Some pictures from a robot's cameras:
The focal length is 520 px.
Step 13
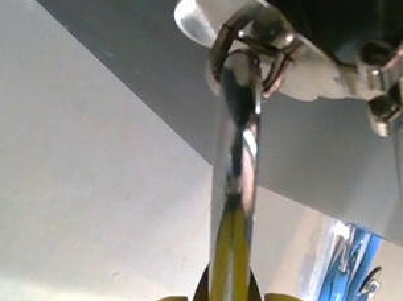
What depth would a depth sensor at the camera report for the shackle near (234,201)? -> That's 6.3 centimeters.
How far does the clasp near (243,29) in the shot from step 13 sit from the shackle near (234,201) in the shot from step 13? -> Around 2.2 centimeters.
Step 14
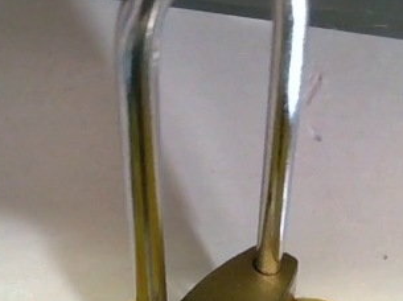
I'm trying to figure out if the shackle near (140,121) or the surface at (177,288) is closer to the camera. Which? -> The shackle near (140,121), by the look of it.
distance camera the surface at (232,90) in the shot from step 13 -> Looks like 6.1 centimeters.
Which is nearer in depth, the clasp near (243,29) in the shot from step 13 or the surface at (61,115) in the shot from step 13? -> the clasp near (243,29) in the shot from step 13
